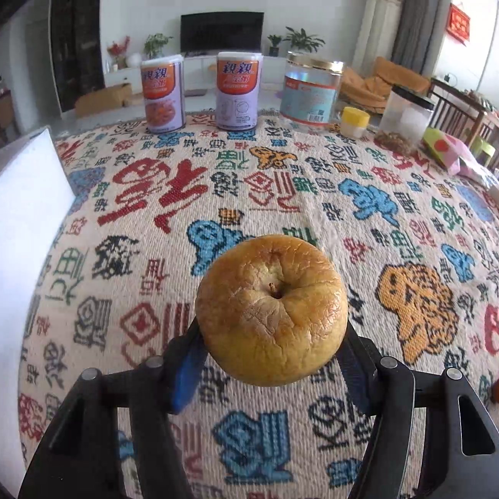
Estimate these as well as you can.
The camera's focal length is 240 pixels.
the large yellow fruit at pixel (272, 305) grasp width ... 2.2 inches
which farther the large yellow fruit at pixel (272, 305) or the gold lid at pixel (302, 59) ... the gold lid
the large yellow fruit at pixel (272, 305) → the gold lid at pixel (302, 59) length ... 13.6 inches
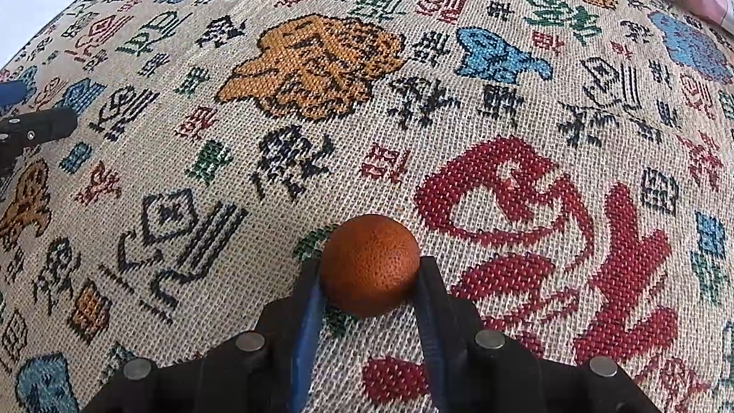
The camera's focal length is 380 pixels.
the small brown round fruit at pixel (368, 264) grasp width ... 1.1 inches
